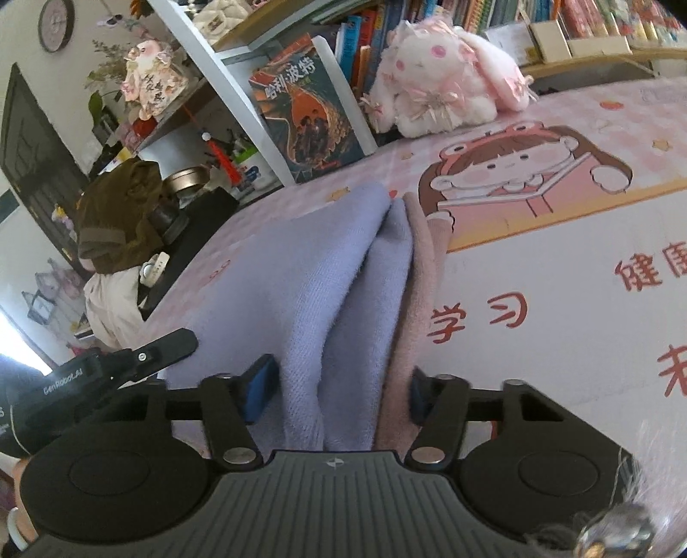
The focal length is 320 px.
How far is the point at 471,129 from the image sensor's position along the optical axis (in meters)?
0.372

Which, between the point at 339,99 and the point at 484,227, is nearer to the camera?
the point at 484,227

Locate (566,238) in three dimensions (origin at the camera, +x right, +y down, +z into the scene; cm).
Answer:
(15.3, -3.1, 16.7)

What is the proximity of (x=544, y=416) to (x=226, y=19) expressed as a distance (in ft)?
2.233

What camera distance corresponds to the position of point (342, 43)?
0.468 m

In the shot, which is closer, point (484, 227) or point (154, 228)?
point (484, 227)

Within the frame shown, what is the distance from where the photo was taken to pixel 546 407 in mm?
68

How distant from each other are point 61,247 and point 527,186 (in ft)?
9.358

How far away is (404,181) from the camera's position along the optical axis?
0.354m

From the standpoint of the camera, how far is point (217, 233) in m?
0.662

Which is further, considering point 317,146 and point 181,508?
point 317,146

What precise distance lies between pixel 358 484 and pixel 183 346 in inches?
6.79

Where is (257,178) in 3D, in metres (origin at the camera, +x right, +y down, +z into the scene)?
(-0.174, -0.251, 0.708)

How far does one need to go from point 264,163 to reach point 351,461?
719 millimetres

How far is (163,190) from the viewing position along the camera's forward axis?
69.2 centimetres

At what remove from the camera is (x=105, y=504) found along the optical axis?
0.036m

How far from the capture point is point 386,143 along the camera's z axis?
1.637ft
